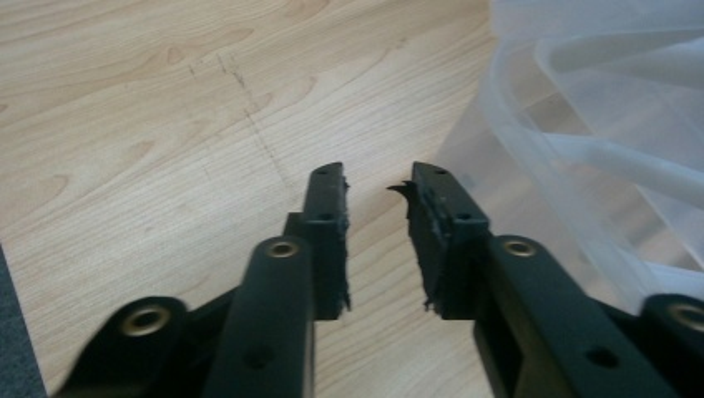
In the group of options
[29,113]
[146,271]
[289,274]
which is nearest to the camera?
[289,274]

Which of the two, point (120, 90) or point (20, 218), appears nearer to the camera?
point (20, 218)

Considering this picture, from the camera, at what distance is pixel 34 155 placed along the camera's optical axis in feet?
0.704

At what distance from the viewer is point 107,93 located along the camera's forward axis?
0.769 ft

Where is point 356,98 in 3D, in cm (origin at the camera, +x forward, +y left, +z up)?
(25.7, -0.3, 7.2)

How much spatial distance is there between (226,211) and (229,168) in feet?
0.094

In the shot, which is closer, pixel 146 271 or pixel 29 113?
pixel 146 271

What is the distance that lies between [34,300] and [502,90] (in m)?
0.253

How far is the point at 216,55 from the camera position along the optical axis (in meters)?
0.255

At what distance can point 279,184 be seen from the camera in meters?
0.227

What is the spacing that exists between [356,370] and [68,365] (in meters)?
0.146

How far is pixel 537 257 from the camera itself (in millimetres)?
72

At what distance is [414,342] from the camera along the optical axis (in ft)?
0.675

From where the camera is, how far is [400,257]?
0.727 feet

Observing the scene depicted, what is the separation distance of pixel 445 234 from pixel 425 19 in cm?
26.5

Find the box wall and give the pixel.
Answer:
(581,125)

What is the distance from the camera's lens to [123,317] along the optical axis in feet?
0.200

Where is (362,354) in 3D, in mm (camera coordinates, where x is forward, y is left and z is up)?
(200, -6, -86)
